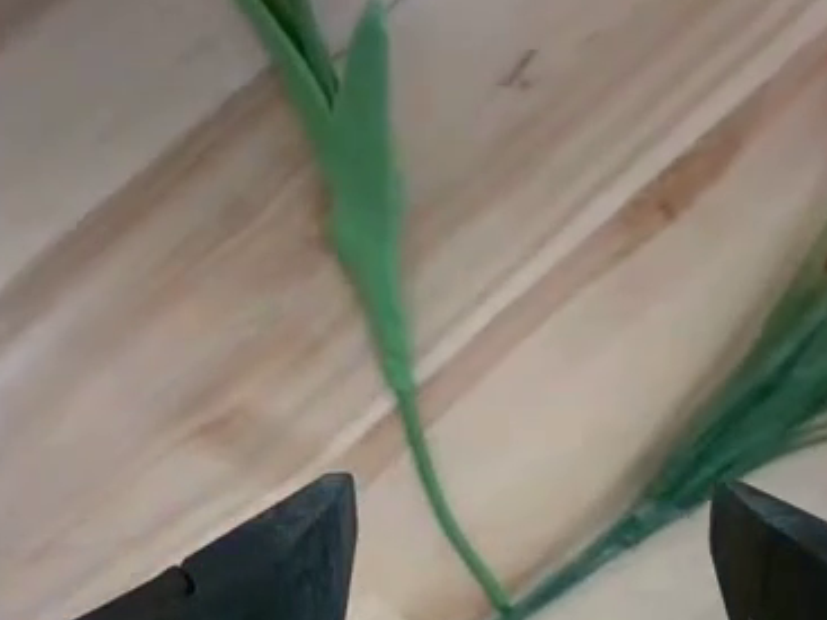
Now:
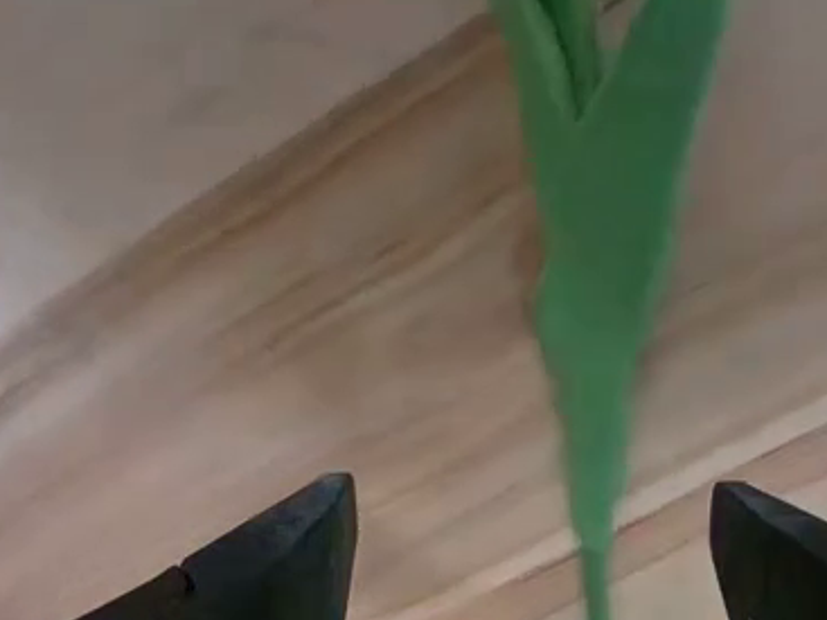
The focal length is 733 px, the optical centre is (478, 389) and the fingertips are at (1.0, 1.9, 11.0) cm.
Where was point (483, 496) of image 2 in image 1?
[326, 374]
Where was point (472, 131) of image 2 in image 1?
[273, 132]
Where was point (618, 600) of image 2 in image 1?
[432, 444]
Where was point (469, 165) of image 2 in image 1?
[276, 152]
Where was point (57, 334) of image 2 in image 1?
[24, 298]
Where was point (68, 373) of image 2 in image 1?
[33, 325]
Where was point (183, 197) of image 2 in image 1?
[108, 192]
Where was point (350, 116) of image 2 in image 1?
[200, 130]
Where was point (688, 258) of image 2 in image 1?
[415, 195]
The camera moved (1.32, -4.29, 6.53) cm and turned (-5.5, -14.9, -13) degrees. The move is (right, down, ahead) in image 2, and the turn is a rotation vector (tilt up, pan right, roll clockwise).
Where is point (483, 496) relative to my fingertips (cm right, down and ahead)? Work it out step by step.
Match in image 1: (326, 374)
Lens distortion: small
With the camera's turn undone = (326, 374) rotated by (5.5, 14.9, 13) degrees = (532, 292)
Shift in y = 292 - 496 = -204 px
Pixels from centre = 292 - 389 = -97 px
Depth = (focal length × move down - pixels from centre × move ahead) / shift = (733 × (-4.29) - (-97) × 6.53) / (-204) = (-3144.57 - (-633.41)) / (-204) = -2511.16 / (-204) = 12.3 cm
Right of the camera = (x - centre x) × depth / focal length = (483 - 478) × 12.3 / 733 = 0.1 cm
Down from the camera = (y - centre y) × depth / focal length = (496 - 389) × 12.3 / 733 = 1.8 cm
Offset = (right, down, depth) - fingertips = (0.1, 1.8, 12.3) - (1.0, 1.9, 11.0) = (-0.9, -0.1, 1.3) cm
Between the fingers? maybe
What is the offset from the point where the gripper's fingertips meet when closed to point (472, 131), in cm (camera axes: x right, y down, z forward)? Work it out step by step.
Match in image 1: (273, 132)
Lens distortion: small
With the camera's turn undone = (273, 132) rotated by (5.5, 14.9, 13) degrees = (534, 40)
Shift in y = 40 - 131 = -91 px
Pixels from centre = 40 - 389 = -349 px
Depth = (focal length × move down - pixels from centre × move ahead) / shift = (733 × (-4.29) - (-349) × 6.53) / (-91) = (-3144.57 - (-2278.97)) / (-91) = -865.6 / (-91) = 9.5 cm
Right of the camera = (x - centre x) × depth / focal length = (472 - 478) × 9.5 / 733 = -0.1 cm
Down from the camera = (y - centre y) × depth / focal length = (131 - 389) × 9.5 / 733 = -3.3 cm
Offset = (right, down, depth) - fingertips = (-0.1, -3.3, 9.5) - (1.0, 1.9, 11.0) = (-1.1, -5.2, -1.5) cm
Between the fingers? no
